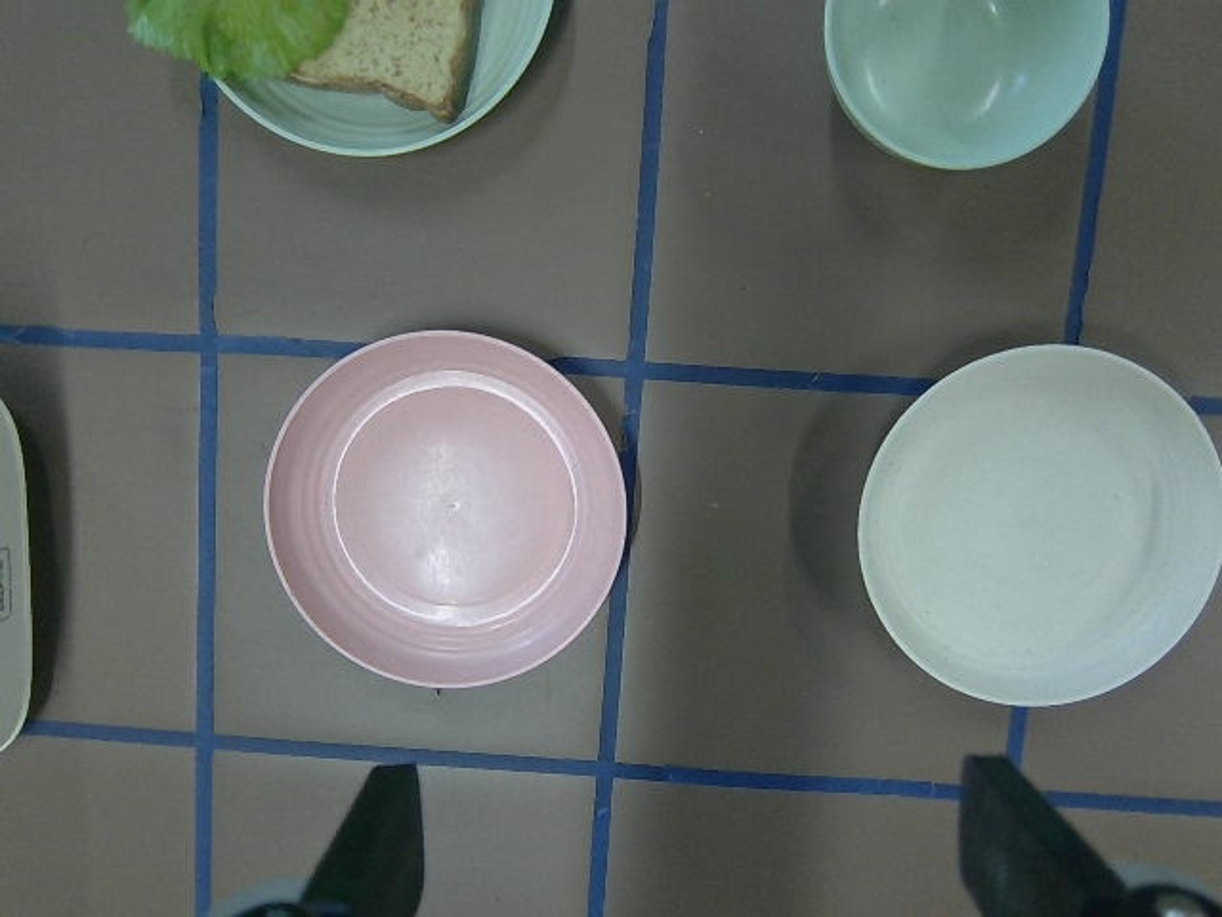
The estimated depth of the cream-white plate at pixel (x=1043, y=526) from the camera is 50 cm.
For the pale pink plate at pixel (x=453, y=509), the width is 20 cm.
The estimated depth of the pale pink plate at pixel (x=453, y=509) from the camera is 51 cm.
